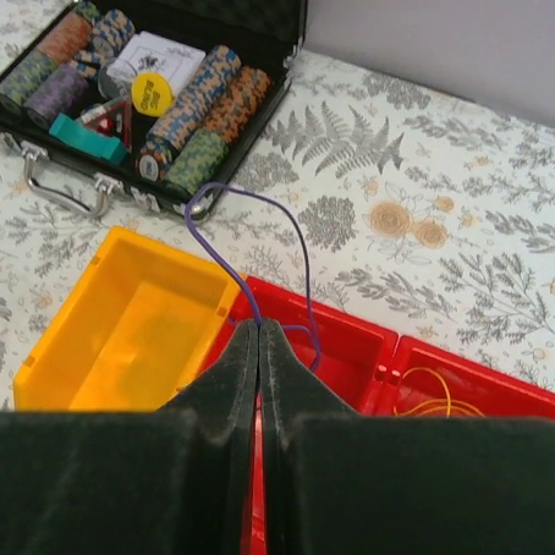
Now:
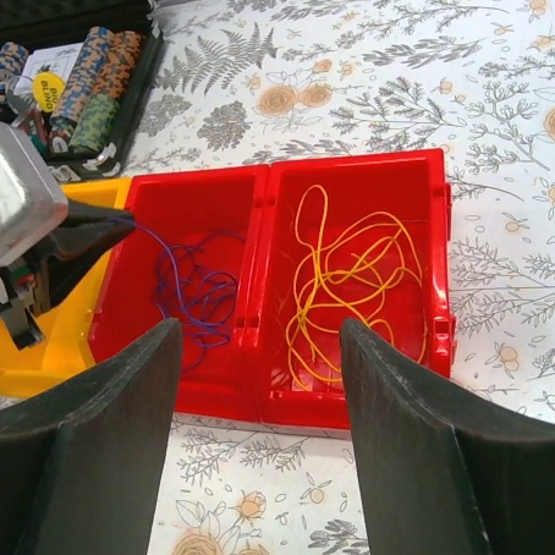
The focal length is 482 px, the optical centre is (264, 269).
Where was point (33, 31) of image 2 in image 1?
[149, 10]
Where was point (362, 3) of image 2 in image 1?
[498, 152]
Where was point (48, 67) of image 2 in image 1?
[154, 61]
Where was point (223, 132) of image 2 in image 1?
[325, 228]
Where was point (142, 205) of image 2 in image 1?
[248, 310]
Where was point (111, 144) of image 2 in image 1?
[210, 196]
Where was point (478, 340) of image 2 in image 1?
out of view
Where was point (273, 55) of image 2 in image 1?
[396, 165]
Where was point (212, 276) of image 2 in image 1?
hidden
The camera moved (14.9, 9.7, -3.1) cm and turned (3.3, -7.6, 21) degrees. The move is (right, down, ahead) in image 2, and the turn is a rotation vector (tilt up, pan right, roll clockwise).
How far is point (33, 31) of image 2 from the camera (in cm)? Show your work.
Match in image 1: (149, 10)
Lens distortion: small
Without the rotation = (149, 10) rotated by (-3.3, 7.6, -21) degrees = (141, 95)
Parallax in x = 141 - 33 = 108 px
Pixels from centre = 141 - 264 = -123 px
Depth = (focal length × move right - pixels from centre × move ahead) / parallax = (482 × 14.9 - (-123) × (-3.1)) / 108 = (7181.8 - 381.3) / 108 = 6800.5 / 108 = 63.0 cm
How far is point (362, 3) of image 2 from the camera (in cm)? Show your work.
Match in image 1: (498, 152)
Lens distortion: small
Without the rotation = (498, 152) rotated by (-3.3, 7.6, -21) degrees = (519, 82)
Parallax in x = 519 - 362 = 157 px
Pixels from centre = 519 - 264 = 255 px
Depth = (focal length × move right - pixels from centre × move ahead) / parallax = (482 × 14.9 - 255 × (-3.1)) / 157 = (7181.8 - (-790.5)) / 157 = 7972.3 / 157 = 50.8 cm
